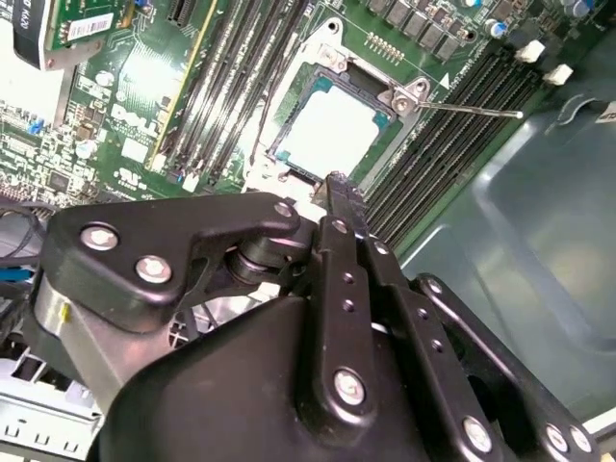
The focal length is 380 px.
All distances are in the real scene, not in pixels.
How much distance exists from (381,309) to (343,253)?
18mm

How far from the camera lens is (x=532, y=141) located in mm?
209

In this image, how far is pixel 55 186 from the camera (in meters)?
0.240

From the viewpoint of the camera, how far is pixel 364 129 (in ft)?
0.689

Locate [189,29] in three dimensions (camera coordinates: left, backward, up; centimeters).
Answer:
(5.9, -18.9, 10.0)

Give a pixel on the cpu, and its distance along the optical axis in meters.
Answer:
(329, 130), 0.211 meters

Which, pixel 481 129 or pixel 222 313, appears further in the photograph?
pixel 222 313

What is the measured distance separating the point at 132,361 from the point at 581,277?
0.537 ft

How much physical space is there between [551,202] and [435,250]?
0.075 m

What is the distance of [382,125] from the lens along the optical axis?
211 mm

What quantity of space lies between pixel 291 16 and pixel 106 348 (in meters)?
0.175

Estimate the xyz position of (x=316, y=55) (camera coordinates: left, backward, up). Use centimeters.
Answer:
(-0.5, -19.4, 8.9)

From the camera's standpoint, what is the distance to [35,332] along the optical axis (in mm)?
75

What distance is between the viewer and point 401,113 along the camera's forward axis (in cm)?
20.7

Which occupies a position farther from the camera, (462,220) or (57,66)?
(462,220)

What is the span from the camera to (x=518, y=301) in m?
0.171

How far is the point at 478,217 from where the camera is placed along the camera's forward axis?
219mm

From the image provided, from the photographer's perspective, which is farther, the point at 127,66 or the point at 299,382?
the point at 127,66
